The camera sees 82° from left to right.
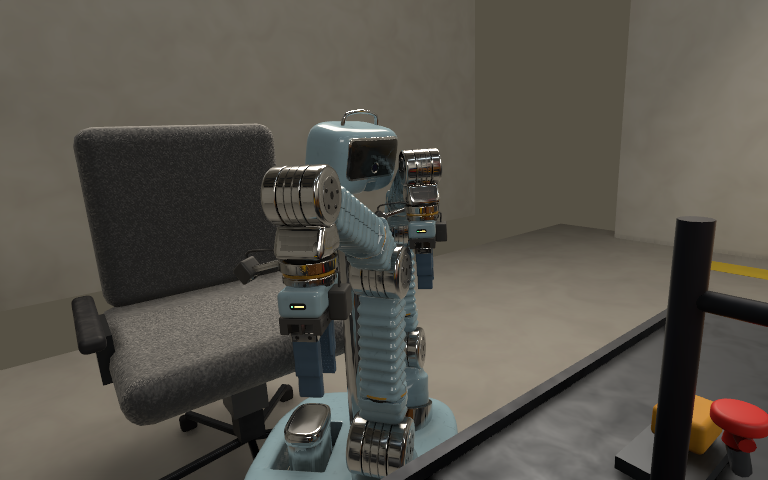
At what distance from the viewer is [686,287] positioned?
0.325m

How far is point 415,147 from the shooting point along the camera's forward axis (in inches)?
238.09

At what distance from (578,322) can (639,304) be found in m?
0.603

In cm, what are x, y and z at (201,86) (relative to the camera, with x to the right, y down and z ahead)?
(-178.1, -149.8, 432.8)

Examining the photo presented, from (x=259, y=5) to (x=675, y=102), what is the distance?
4.293 meters

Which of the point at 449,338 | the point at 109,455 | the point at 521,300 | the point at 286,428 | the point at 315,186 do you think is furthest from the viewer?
the point at 521,300

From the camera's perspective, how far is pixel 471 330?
2888mm

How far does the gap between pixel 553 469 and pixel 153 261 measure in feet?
5.715

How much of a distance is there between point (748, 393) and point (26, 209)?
15.249ft

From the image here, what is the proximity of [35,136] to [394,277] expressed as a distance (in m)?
4.185

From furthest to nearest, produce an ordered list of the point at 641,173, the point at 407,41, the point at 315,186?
the point at 407,41, the point at 641,173, the point at 315,186

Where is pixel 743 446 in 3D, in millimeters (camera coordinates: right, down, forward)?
(284, 163, 351)

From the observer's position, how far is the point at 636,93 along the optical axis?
15.310 ft

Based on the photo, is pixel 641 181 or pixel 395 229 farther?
pixel 641 181

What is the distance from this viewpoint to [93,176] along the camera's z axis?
1.639 m

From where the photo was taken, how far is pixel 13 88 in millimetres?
3512

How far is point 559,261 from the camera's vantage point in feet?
14.113

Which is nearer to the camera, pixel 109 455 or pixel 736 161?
pixel 109 455

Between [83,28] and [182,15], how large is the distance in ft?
2.723

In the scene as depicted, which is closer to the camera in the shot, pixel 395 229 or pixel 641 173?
pixel 395 229

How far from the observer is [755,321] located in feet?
0.979

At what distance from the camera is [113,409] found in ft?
7.224

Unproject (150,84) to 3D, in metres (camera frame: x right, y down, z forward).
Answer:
(-2.142, -1.427, 4.069)
